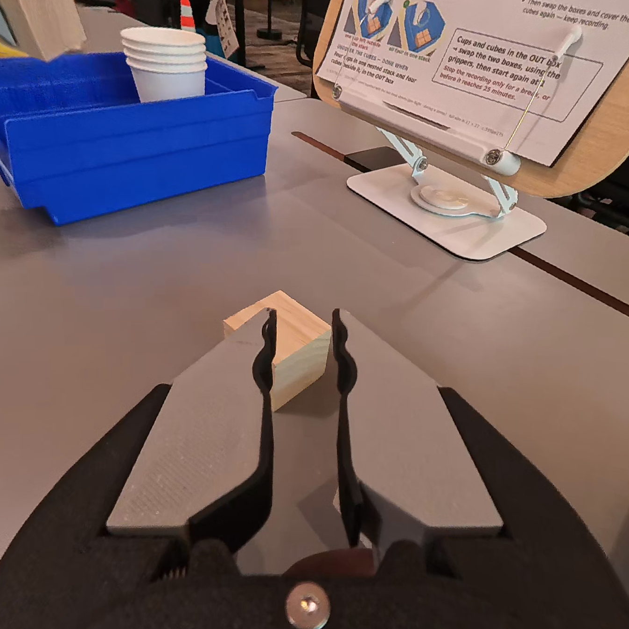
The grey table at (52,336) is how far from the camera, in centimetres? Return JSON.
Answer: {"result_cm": 28.1}
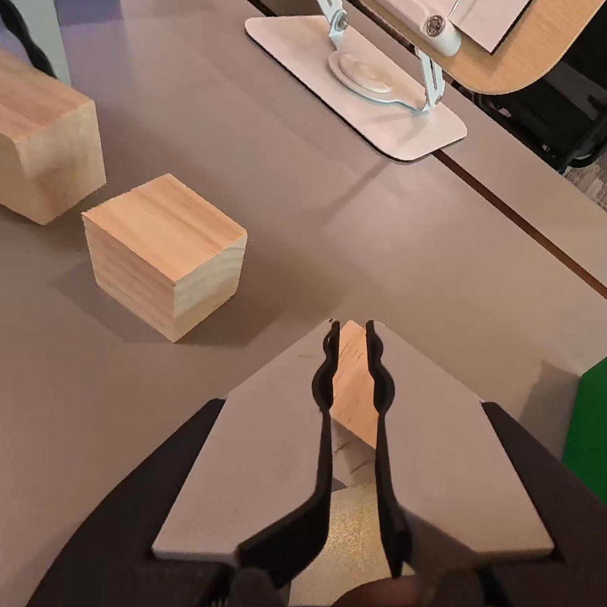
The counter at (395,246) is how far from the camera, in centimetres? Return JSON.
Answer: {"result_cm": 32.5}
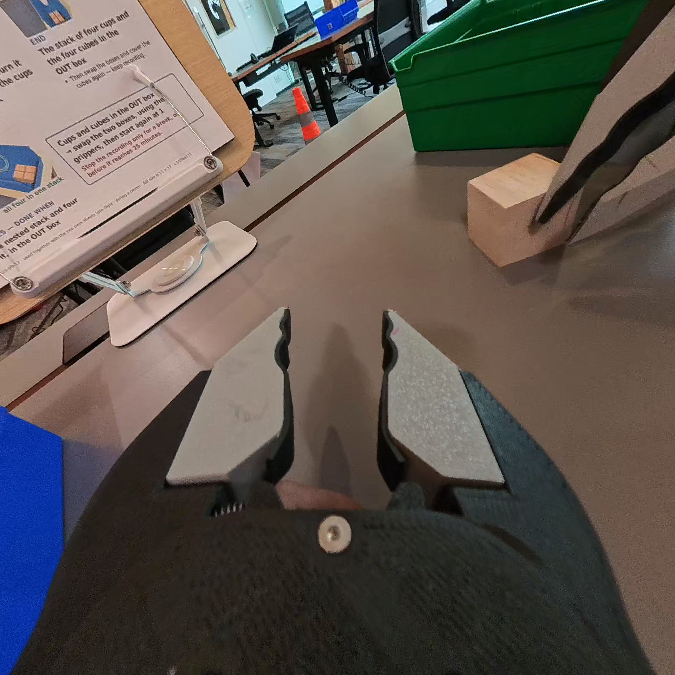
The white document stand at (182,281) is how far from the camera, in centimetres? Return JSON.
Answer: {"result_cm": 38.2}
